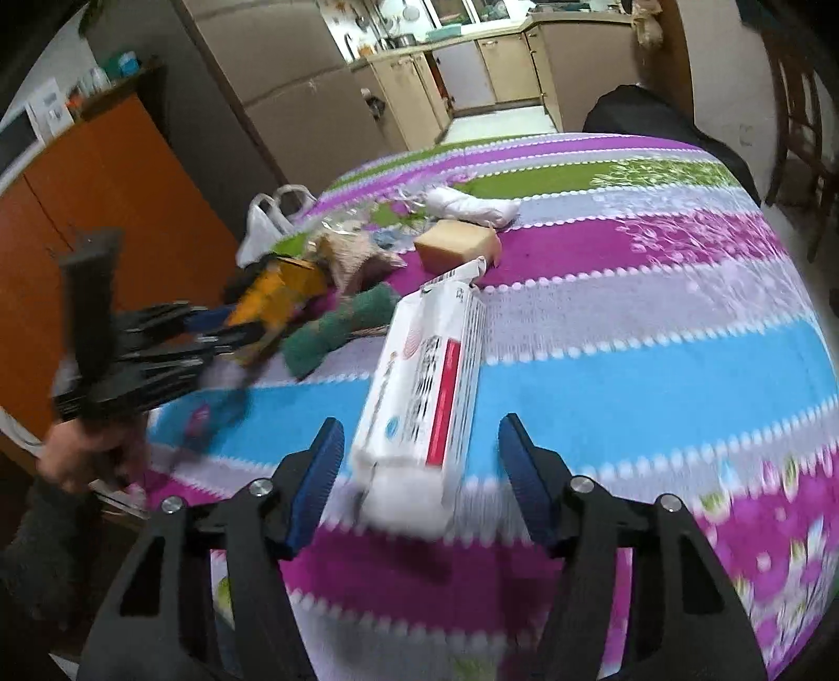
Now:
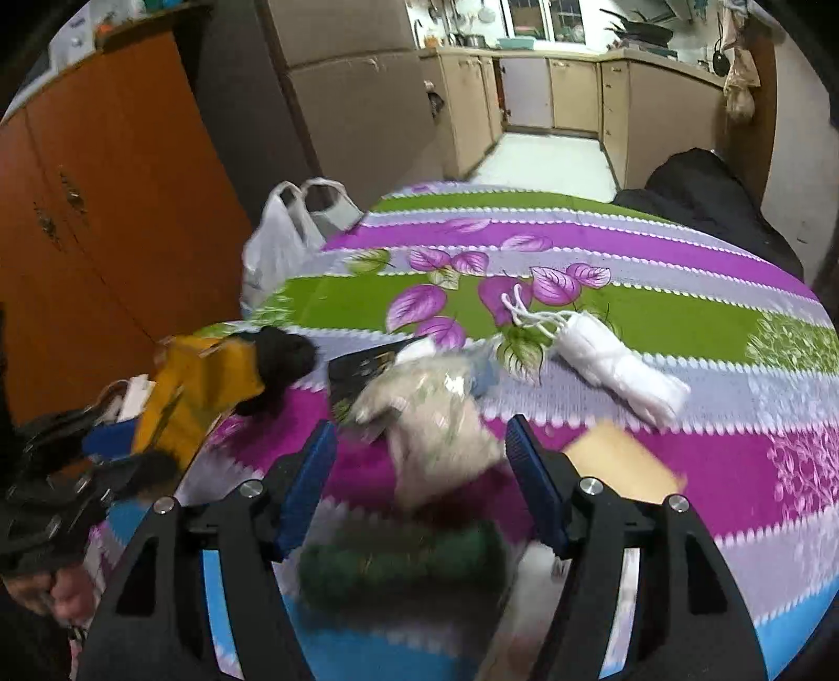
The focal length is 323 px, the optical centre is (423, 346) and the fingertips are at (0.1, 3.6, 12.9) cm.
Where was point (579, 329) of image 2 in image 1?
[434, 193]
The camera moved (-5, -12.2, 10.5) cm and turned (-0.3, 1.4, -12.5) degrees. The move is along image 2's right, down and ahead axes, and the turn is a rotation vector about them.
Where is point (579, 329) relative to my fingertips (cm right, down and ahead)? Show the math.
Match in image 1: (434, 193)
Lens distortion: too large to triangulate
Estimated depth ≈ 15.9 cm
Right of the camera ≈ 8.4 cm
Down from the camera ≈ -0.9 cm
Offset = (right, down, depth) - fingertips = (8.4, -0.9, 15.9) - (0.1, 3.6, 12.9) = (8.3, -4.5, 3.0) cm
Would the fingertips close on that exact spot? no
